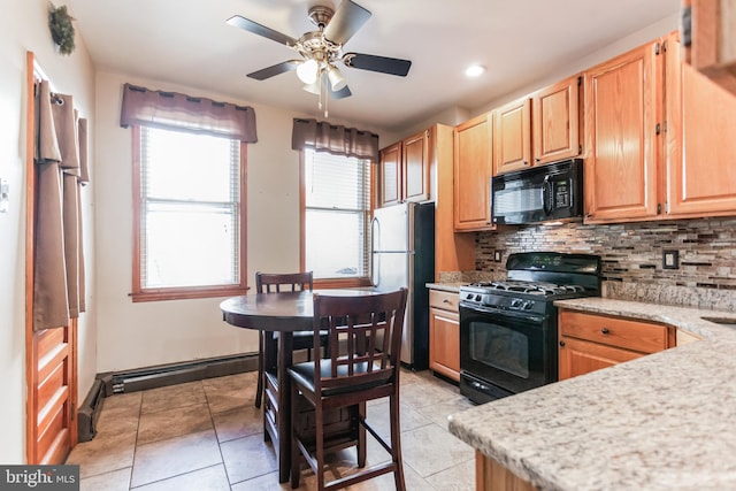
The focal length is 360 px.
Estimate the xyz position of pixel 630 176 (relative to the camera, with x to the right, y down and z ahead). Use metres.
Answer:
(1.59, -0.42, 2.20)

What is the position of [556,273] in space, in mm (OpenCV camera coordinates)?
(1466, 215, 2842)

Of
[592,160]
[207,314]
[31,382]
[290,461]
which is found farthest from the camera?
[207,314]

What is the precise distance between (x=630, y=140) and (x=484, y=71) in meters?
1.31

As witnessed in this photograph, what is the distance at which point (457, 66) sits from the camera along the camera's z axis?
9.62 ft

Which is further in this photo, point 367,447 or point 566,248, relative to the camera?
point 566,248

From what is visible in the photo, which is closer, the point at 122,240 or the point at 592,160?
the point at 592,160

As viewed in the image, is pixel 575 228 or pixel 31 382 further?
pixel 575 228

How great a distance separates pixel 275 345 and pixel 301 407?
22.4 inches

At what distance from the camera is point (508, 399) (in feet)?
2.33

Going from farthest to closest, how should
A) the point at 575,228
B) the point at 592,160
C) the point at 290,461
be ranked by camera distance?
the point at 575,228 → the point at 592,160 → the point at 290,461

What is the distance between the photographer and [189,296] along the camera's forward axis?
3.33m

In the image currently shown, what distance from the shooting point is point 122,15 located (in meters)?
2.31

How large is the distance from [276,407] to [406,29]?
2511mm

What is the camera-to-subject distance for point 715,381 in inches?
30.9

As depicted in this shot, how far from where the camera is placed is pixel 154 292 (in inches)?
126

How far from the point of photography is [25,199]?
1.55 metres

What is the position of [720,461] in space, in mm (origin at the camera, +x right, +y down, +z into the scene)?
(464, 284, 479)

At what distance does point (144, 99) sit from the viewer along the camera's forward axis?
311 cm

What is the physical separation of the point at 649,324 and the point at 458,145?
2.18 metres

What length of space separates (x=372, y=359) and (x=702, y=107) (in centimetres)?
213

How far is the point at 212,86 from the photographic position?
332 centimetres

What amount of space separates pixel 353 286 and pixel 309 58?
2484 mm
